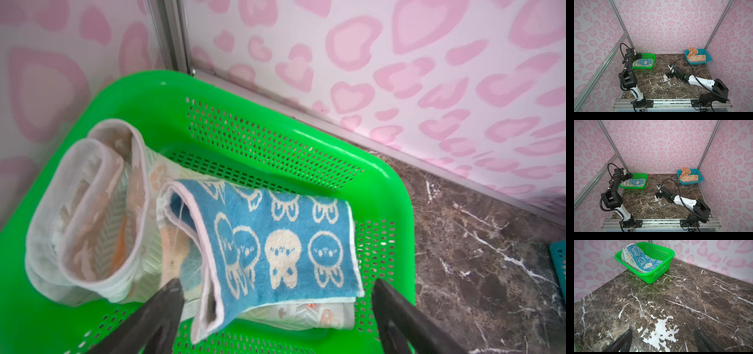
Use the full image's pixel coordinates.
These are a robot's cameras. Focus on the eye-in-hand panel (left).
- the white towel @ 91,214 lateral offset from jaws: Left: 0.145 metres.
- the white towel @ 91,214 forward separation from the fingertips along the approach axis: 0.069 metres.
